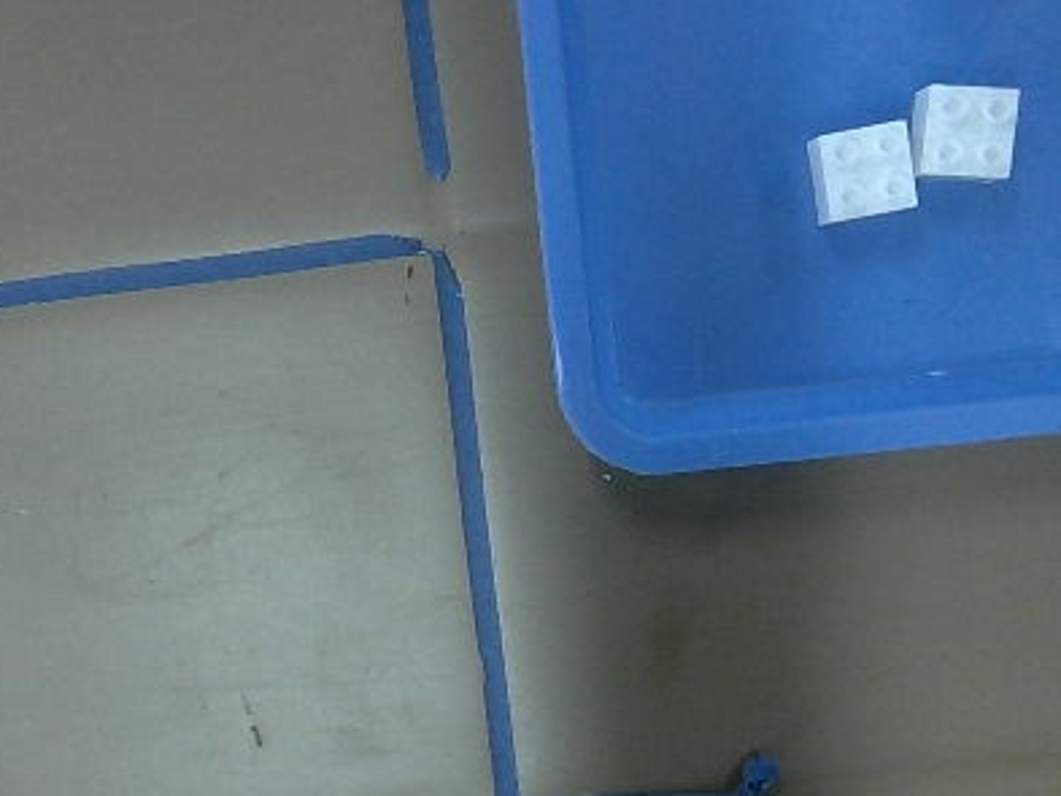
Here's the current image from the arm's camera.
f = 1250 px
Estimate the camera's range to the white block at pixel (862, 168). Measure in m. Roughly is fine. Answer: about 0.46 m
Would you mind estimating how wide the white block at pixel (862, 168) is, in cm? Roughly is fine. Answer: about 3 cm
